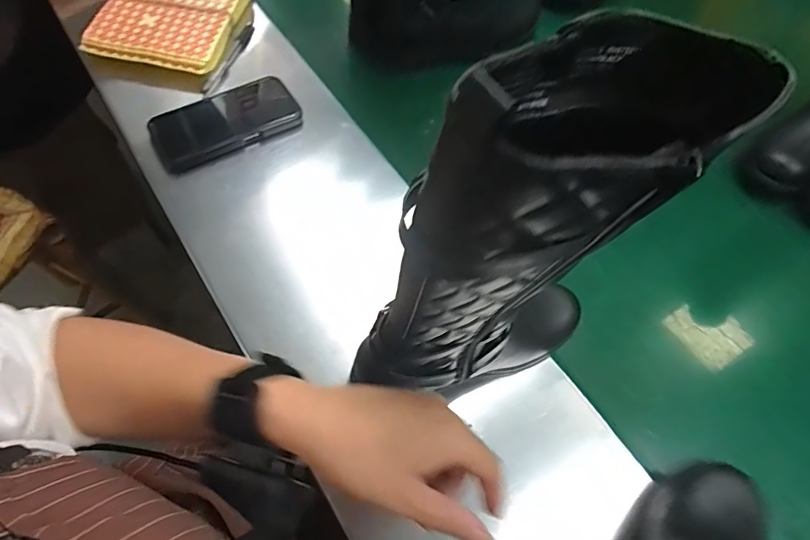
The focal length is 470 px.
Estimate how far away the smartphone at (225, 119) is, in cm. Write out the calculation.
Edge pixels: (155, 150), (293, 96)
Actual size parallel to the image plane: about 17.3 cm
Size in pixels = sqrt((293 - 155)^2 + (150 - 96)^2) = 148 px
Distance from the camera = focal length * actual size / size in pixels = 470 * 17.3 / 148 = 54.9 cm
